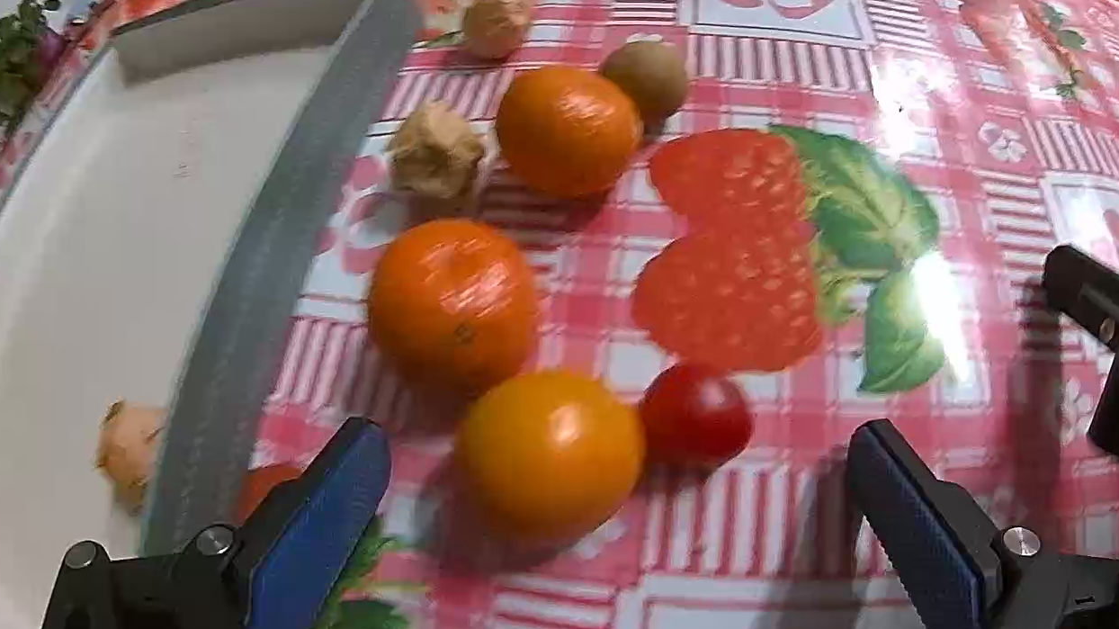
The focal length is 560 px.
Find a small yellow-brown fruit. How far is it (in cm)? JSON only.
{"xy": [649, 71], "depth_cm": 14.8}
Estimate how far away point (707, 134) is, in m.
0.161
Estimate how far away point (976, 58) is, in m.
0.178
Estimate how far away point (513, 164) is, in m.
0.136
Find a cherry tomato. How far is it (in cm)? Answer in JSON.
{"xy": [694, 412], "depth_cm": 10.4}
